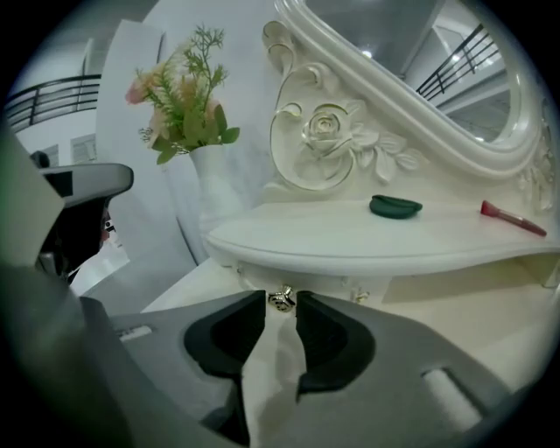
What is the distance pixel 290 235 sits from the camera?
10.4 cm

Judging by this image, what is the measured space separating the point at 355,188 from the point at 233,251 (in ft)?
0.55

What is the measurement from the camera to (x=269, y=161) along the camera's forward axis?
9.17 inches

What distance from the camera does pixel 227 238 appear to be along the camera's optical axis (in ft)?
0.39

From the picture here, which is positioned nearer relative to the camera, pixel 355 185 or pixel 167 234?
pixel 355 185

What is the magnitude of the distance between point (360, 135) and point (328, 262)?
163 mm

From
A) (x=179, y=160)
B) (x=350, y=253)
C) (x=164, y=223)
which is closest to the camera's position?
(x=350, y=253)

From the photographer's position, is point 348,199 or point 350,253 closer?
point 350,253

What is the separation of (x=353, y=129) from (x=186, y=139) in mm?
222

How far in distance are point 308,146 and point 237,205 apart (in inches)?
5.39

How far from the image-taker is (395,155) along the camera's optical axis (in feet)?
0.41

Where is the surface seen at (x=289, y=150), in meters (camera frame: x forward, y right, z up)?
(0.178, 0.012, 0.105)

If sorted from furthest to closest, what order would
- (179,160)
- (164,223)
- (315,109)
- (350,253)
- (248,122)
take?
1. (164,223)
2. (179,160)
3. (248,122)
4. (315,109)
5. (350,253)

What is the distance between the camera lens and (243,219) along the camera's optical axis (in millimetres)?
169

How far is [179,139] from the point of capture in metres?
0.14

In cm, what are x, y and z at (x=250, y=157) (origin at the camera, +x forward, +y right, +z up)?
(24.6, -6.1, 13.3)

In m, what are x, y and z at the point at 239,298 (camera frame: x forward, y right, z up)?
(0.085, -0.030, -0.054)

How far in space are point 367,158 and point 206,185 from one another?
0.758 feet

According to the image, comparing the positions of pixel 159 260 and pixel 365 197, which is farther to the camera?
pixel 159 260

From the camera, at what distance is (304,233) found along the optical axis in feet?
0.34

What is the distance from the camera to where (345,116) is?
12.2 centimetres

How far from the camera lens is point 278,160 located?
184mm

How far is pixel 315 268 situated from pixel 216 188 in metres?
0.18
